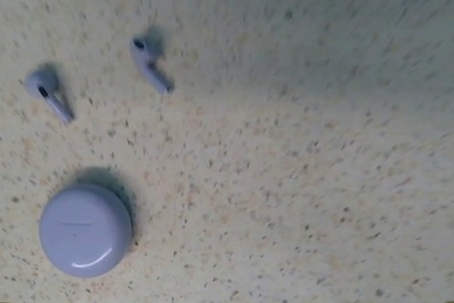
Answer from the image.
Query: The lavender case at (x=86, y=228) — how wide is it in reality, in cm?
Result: It measures about 4.9 centimeters.
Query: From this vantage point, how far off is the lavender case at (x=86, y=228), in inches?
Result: About 8.2 inches.
